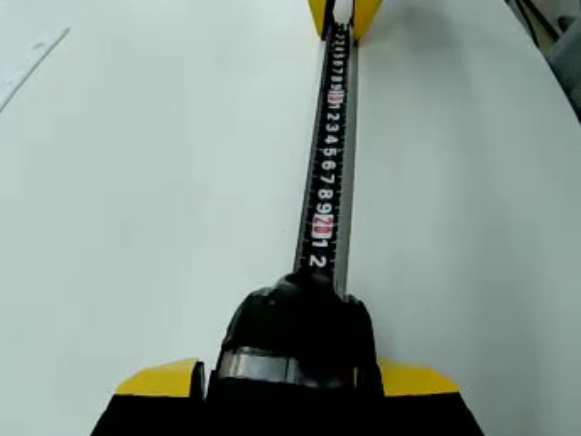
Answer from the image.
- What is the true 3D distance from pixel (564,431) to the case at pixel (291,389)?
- about 6.7 inches
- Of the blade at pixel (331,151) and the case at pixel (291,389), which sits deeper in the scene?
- the blade
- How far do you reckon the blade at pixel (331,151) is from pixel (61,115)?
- about 9.6 inches
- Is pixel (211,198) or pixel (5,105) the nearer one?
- pixel (211,198)
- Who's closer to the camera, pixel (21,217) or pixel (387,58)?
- pixel (21,217)
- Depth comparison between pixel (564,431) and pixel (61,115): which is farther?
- pixel (61,115)
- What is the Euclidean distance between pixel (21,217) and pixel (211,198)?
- about 6.1 inches
